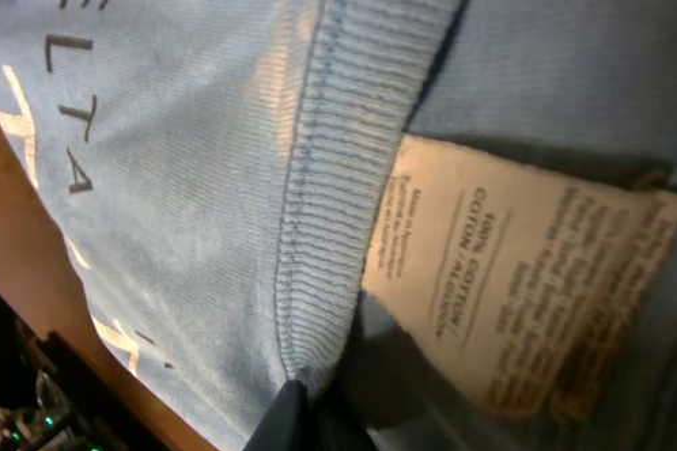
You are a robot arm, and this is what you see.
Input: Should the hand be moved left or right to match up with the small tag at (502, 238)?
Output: right
